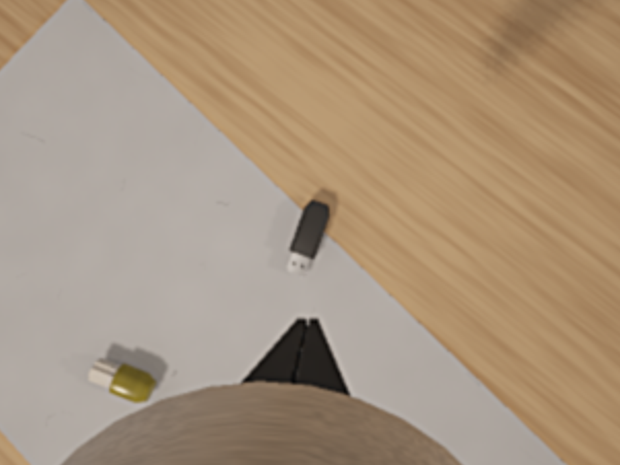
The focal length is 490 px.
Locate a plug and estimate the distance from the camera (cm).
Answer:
(307, 237), 30.3 cm

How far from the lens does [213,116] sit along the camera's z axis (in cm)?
31.3

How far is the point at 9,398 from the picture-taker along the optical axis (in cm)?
34.6

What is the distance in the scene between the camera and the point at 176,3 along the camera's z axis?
30.8 centimetres

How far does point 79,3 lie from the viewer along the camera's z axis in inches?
12.42

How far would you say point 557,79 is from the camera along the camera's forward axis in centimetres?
28.5

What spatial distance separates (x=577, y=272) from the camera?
0.297m

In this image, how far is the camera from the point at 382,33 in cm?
29.5
